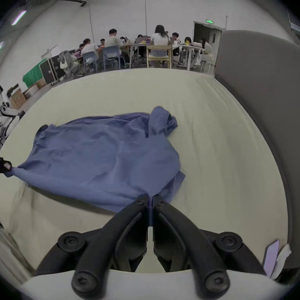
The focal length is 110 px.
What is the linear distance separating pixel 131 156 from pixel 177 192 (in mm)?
136

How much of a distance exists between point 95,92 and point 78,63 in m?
3.584

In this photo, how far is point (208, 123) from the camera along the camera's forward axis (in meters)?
0.381

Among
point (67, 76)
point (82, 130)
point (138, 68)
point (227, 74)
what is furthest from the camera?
point (67, 76)

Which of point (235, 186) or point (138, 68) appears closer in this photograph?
point (235, 186)

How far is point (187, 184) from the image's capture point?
25.2 centimetres

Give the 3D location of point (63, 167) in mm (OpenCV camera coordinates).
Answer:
(-254, 52, 259)

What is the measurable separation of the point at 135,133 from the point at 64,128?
0.327 meters

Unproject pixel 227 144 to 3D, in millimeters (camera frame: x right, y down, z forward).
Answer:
(262, -17, 319)

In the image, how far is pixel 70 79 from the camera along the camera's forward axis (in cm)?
295.3

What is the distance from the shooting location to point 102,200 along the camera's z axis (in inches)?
6.20

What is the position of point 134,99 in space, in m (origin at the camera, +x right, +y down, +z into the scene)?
(-0.072, -0.233, 0.481)

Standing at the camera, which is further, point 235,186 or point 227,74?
point 227,74

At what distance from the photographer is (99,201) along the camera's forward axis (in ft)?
0.519

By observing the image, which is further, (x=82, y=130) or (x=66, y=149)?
(x=82, y=130)

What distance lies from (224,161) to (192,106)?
27.7cm

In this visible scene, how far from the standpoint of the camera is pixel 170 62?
2035 millimetres

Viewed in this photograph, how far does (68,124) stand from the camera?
1.250 ft

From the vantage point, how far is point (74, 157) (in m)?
0.221

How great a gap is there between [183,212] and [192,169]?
0.115 m

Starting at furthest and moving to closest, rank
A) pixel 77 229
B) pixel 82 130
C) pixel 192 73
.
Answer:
pixel 192 73, pixel 82 130, pixel 77 229

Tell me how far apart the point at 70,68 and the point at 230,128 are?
4112mm

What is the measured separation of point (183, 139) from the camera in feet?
1.097
